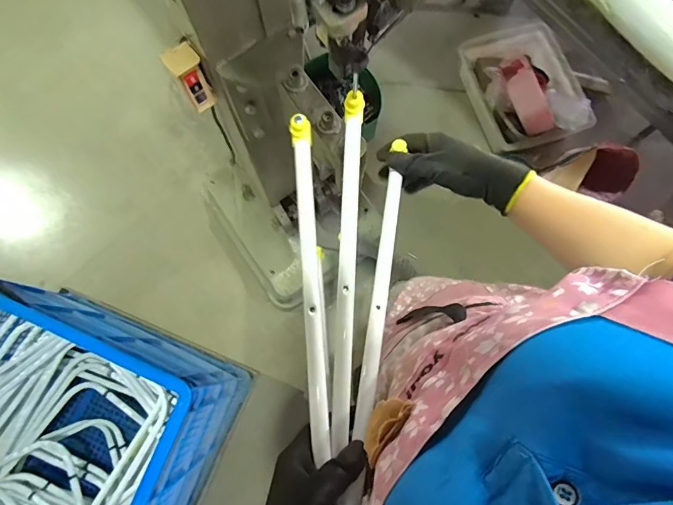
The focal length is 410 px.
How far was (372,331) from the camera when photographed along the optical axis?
1.347 feet

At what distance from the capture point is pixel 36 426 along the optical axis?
1.10 m

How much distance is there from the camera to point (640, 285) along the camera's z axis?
22.0 cm

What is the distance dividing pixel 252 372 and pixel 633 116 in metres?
1.83

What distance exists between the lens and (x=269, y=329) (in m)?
1.38

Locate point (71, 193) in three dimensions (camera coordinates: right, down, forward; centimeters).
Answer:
(-103.5, -23.1, 158.4)

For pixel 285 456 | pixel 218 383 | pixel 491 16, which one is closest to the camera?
pixel 285 456

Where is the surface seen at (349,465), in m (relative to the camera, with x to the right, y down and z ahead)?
(0.011, 0.176, 0.336)

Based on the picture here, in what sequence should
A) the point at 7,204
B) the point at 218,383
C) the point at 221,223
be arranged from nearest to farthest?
the point at 218,383 < the point at 221,223 < the point at 7,204

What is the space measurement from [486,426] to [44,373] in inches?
50.89

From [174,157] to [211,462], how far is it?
104.6 cm

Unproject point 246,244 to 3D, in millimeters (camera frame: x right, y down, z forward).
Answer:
(-314, -27, 1413)

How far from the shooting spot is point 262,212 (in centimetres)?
134.3

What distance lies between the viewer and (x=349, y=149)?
1.416 feet

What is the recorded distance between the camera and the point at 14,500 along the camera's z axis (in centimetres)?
101.6

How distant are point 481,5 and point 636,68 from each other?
51.84 inches

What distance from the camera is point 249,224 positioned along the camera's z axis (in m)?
1.38

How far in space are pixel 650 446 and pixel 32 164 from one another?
1.99 m

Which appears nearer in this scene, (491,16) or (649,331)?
(649,331)

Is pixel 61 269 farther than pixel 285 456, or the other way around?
pixel 61 269

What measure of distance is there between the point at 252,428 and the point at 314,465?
1556 millimetres

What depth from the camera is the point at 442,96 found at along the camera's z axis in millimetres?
1655

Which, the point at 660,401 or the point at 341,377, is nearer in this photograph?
the point at 660,401
